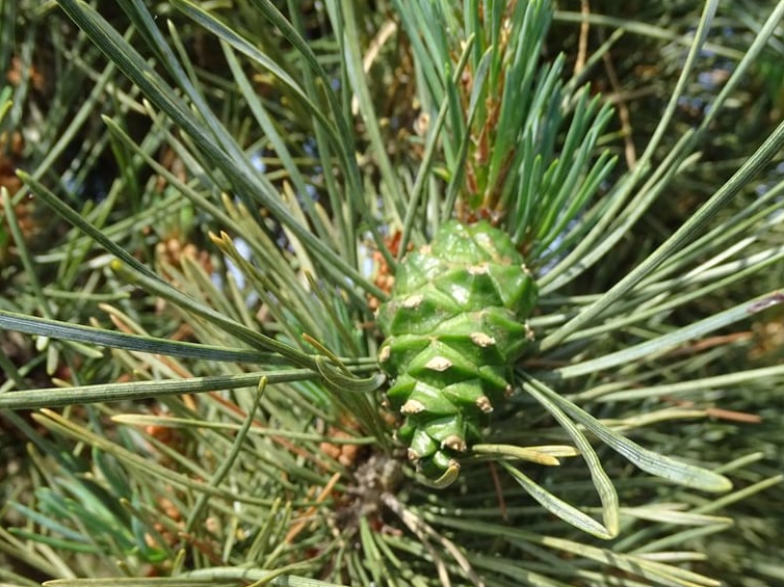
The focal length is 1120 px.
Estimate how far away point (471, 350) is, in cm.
16.0
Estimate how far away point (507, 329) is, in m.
0.16
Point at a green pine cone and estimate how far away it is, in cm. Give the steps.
Position in the image: (453, 339)
Endpoints: (425, 473), (481, 222)
Apparent size = √((481 - 425)² + (473 - 222)²) = 257 px
True size ≈ 3.7 cm
Distance = focal length · true size / apparent size = 1120 · 3.7 / 257 = 16.1 cm
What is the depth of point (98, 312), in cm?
20.8
